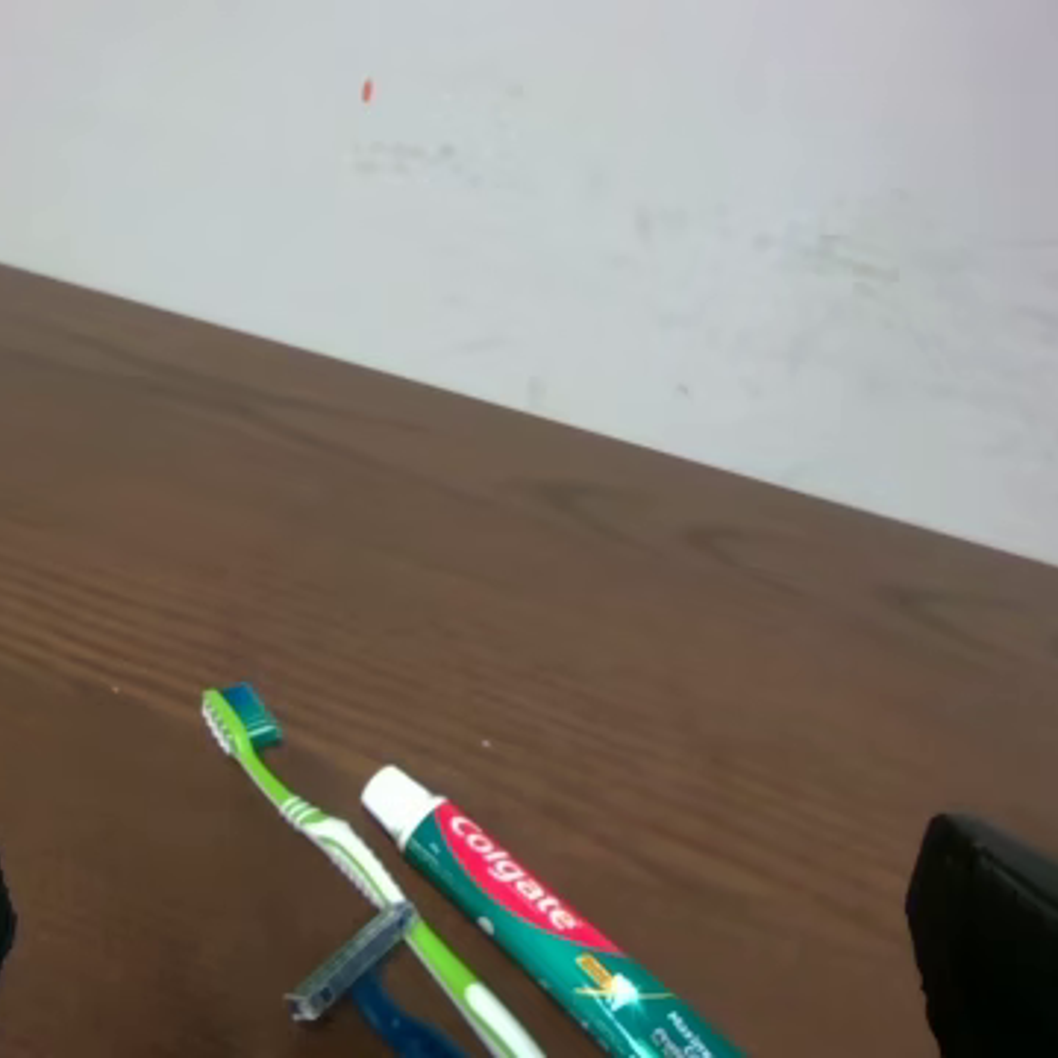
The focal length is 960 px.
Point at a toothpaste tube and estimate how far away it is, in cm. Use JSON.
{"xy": [627, 1015], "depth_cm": 25.8}
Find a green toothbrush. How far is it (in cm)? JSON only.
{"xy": [242, 724], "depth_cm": 32.7}
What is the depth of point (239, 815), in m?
0.307
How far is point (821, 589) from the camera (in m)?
0.509
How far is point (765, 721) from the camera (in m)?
0.405
